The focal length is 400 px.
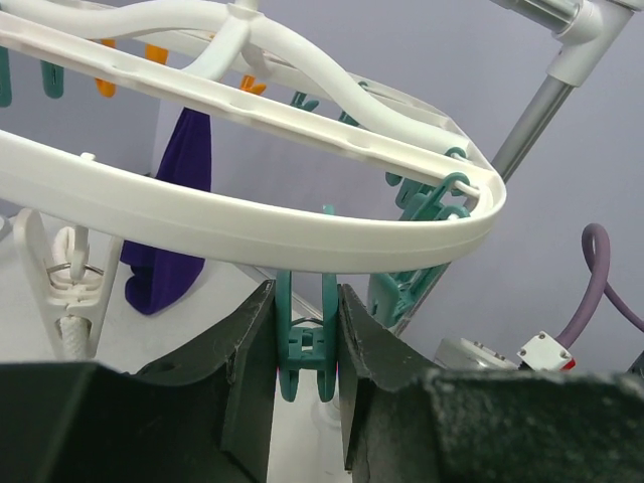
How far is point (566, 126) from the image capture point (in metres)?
0.483

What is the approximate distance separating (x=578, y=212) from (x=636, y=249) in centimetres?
8.3

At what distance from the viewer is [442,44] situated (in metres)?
0.504

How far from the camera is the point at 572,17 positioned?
0.242 metres

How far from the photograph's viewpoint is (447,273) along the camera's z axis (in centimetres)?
63.5

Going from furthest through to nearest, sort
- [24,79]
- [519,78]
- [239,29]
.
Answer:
[24,79], [519,78], [239,29]

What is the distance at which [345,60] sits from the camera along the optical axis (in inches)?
22.84

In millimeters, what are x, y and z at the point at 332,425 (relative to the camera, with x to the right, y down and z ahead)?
(18, 255, 560)

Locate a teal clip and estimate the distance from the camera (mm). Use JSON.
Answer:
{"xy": [307, 356], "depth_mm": 126}

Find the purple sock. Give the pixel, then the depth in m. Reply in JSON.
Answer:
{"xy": [188, 152], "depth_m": 0.482}

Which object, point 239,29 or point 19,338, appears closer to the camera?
point 239,29

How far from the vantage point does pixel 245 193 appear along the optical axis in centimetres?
75.7

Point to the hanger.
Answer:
[253, 226]

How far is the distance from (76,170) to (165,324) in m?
0.575

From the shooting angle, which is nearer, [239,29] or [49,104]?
[239,29]

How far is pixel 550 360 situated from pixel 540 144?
15.74 inches

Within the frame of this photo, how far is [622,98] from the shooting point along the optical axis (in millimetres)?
449

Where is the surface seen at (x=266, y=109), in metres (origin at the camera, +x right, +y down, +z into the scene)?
(-0.022, -0.056, 0.161)

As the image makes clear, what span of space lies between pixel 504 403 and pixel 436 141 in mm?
189

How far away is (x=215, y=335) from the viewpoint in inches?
3.67
